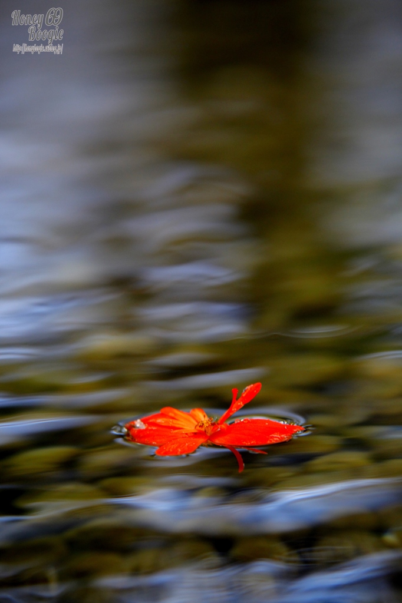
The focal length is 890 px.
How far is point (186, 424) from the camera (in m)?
0.316
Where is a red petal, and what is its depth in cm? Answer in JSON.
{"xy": [254, 433], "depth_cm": 31.0}
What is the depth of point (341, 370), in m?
0.373
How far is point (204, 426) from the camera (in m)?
0.315
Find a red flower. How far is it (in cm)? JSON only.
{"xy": [208, 430], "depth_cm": 31.4}
